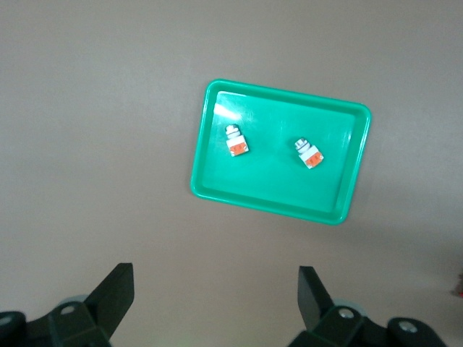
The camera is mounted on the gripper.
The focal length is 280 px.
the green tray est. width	13.3 in
